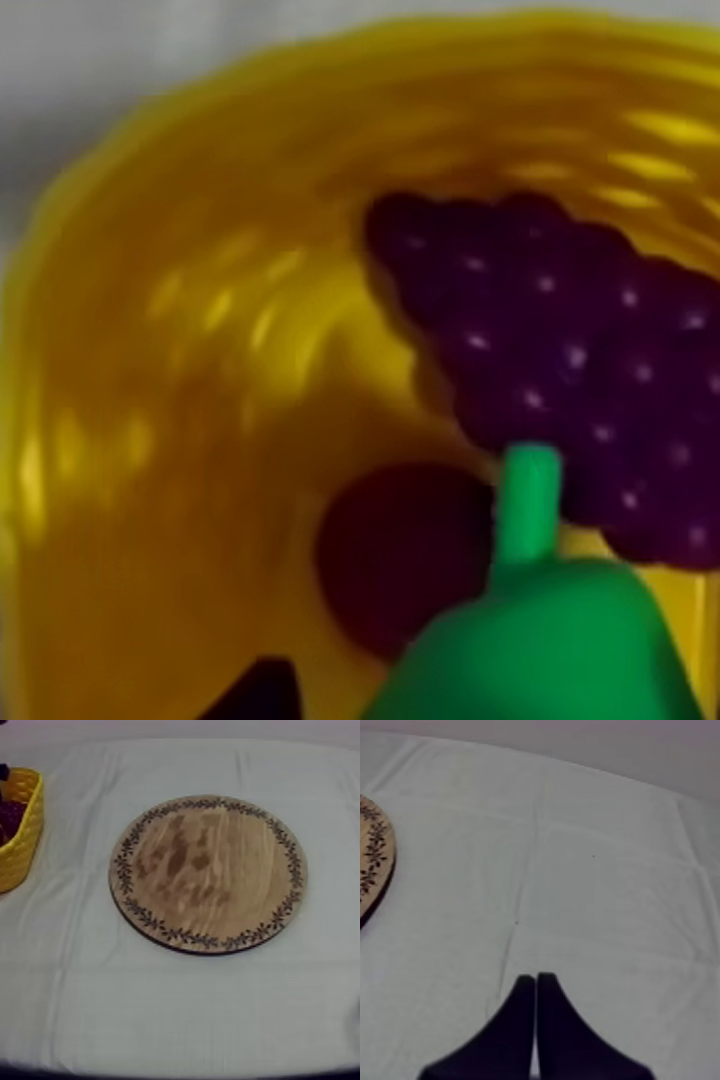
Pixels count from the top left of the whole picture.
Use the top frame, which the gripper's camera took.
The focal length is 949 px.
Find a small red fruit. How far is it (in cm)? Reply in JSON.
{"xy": [401, 550], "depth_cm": 21.9}
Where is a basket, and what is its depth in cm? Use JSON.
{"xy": [160, 181], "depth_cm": 15.7}
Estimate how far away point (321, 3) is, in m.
0.25
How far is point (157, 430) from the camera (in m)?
0.19
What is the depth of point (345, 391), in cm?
22.8
